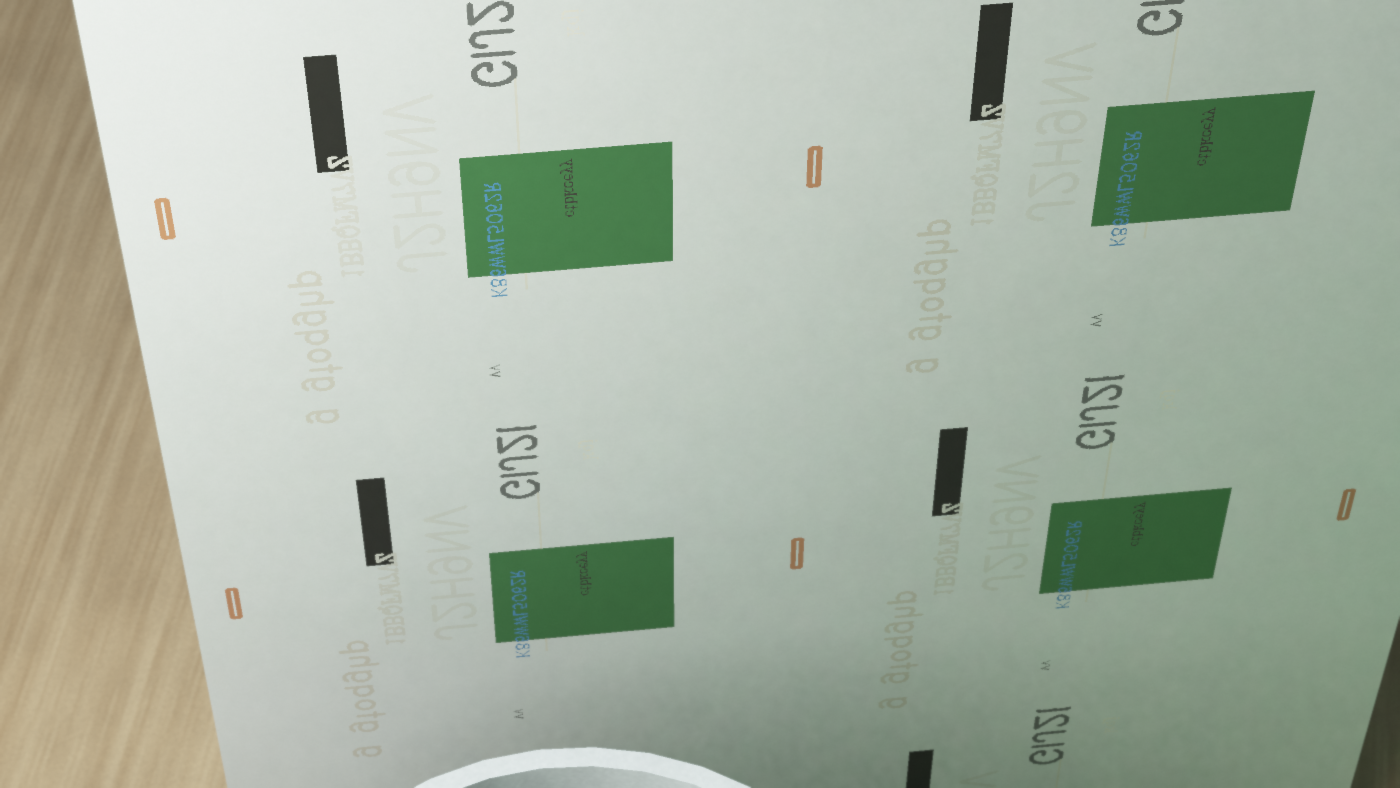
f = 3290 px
- How far from the camera would you say the spot at pixel (504, 107) is in mm? Digits only.
= 385
- How far into the scene is the spot at pixel (926, 236), counting from the camera in mm? Digits only.
= 411
- quick q: the spot at pixel (151, 17) under 200 millimetres from the cam? Reply YES or NO.
= NO
- Quick one: the spot at pixel (966, 77) nearer the lens than the spot at pixel (400, 631)? Reply YES or NO.
= YES
- Range to the spot at pixel (864, 753) in mm? Digits only.
= 500
- Can you tell how far the spot at pixel (802, 778) is from the camera in mm? Digits only.
= 504
- Determine the distance from the spot at pixel (151, 17) to the spot at pixel (926, 236). [mm] Digits only.
= 102
